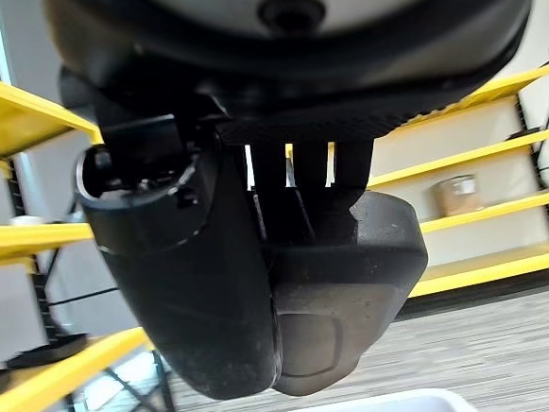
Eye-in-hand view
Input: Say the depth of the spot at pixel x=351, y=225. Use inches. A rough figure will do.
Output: Looks like 4 in.
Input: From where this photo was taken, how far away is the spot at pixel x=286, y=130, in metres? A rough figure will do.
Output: The depth is 0.07 m.
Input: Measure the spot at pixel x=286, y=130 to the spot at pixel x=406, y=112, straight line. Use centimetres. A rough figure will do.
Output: The distance is about 3 cm.
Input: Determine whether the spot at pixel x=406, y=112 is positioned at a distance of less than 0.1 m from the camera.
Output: yes
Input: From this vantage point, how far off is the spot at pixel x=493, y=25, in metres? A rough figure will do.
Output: I'd say 0.05 m.
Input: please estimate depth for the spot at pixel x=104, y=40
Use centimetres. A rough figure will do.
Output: Estimated at 5 cm.
